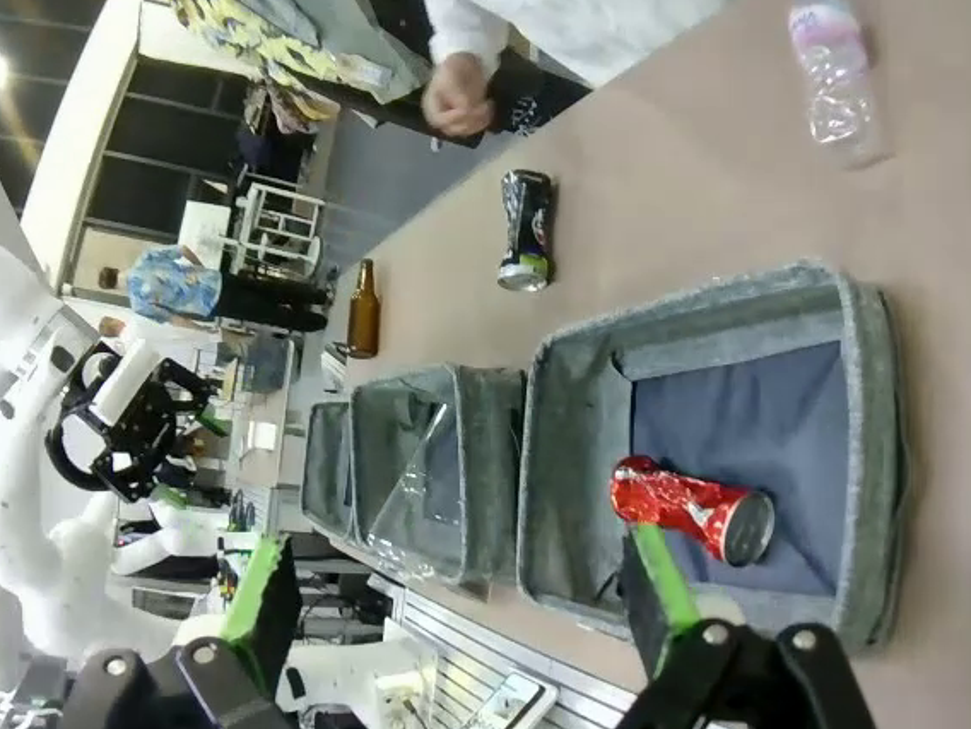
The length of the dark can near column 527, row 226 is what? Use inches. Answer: around 5.2 in
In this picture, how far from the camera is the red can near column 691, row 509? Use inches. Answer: around 15.2 in
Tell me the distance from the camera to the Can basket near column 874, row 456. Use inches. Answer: around 10.2 in
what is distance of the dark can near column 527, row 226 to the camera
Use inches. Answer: around 25.5 in
